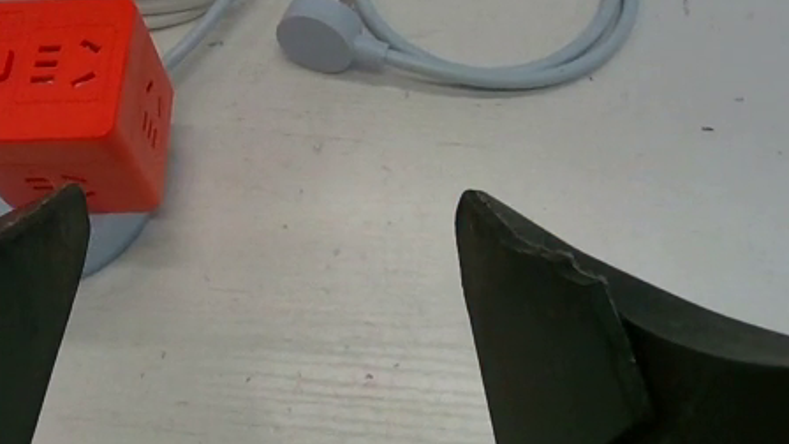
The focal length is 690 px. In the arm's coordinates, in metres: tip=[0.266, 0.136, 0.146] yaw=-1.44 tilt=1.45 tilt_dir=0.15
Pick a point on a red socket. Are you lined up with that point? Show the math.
Red socket: pixel (60, 103)
Where the gripper would land if it went straight down: (324, 359)
Gap right in the image ≈ -0.077 m
Gap up in the image ≈ 0.060 m
Image right, in the arm's axes = (cos(yaw), sin(yaw)) = (cos(-1.44), sin(-1.44)) = (0.130, -0.991)
Image up, in the arm's axes = (-sin(yaw), cos(yaw)) = (0.991, 0.130)
Move = gap right × image right + gap up × image up = -0.077 × (0.130, -0.991) + 0.060 × (0.991, 0.130) = (0.049, 0.084) m
Goal = tip + move = (0.266, 0.136) + (0.049, 0.084) = (0.315, 0.220) m
Length of the move = √(0.049² + 0.084²) = 0.097 m
Lined up (within 0.02 m)? 0.097 ≥ 0.02, so no
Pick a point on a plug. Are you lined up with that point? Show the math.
Plug: pixel (316, 29)
Where the gripper would land if it went straight down: (324, 359)
Gap right in the image ≈ 0.000 m
Gap up in the image ≈ 0.133 m
Image right, in the arm's axes = (cos(yaw), sin(yaw)) = (cos(-1.44), sin(-1.44)) = (0.130, -0.991)
Image up, in the arm's axes = (-sin(yaw), cos(yaw)) = (0.991, 0.130)
Move = gap right × image right + gap up × image up = 0.000 × (0.130, -0.991) + 0.133 × (0.991, 0.130) = (0.132, 0.017) m
Goal = tip + move = (0.266, 0.136) + (0.132, 0.017) = (0.398, 0.153) m
Length of the move = √(0.132² + 0.017²) = 0.133 m
Lined up (within 0.02 m)? 0.133 ≥ 0.02, so no
